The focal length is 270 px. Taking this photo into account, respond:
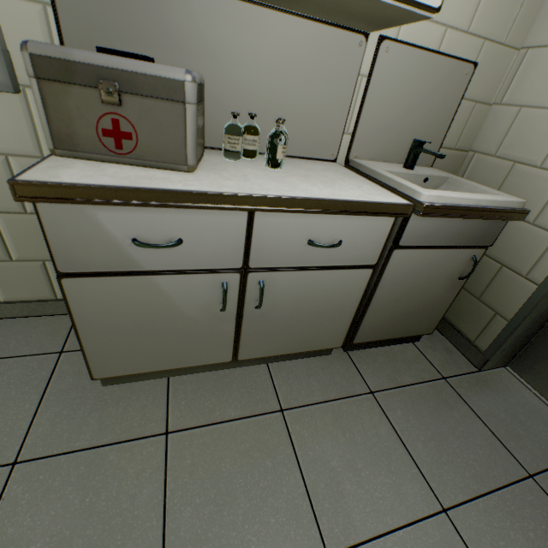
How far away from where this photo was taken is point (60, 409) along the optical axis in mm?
1136

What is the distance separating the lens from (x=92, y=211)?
784 millimetres

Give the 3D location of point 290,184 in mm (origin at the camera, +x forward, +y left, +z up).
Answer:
(992, -60, 324)

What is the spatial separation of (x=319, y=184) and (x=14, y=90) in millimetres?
1149

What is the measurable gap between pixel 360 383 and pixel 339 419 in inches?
10.4

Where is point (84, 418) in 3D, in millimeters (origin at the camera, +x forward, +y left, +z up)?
(1122, 777, -591)

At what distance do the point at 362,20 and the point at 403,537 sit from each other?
191 centimetres

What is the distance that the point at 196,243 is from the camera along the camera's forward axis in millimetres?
929

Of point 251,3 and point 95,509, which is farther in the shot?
point 251,3

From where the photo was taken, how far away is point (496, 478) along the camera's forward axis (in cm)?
117

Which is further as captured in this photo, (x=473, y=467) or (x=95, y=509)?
(x=473, y=467)

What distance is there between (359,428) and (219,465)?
2.09ft

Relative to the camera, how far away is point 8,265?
1346 millimetres

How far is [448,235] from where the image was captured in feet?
4.09

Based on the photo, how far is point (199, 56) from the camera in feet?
3.61

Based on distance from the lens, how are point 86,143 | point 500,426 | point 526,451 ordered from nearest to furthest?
point 86,143
point 526,451
point 500,426

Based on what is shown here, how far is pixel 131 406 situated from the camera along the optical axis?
3.91 feet

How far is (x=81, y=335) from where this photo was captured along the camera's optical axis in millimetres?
1012

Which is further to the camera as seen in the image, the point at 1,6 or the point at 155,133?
the point at 1,6

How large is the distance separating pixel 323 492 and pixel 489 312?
1.38 metres

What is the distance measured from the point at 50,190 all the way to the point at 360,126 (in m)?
1.37

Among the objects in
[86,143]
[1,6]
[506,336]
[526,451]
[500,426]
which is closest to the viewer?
[86,143]

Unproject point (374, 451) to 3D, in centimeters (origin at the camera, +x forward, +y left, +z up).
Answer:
(119, -44, -77)
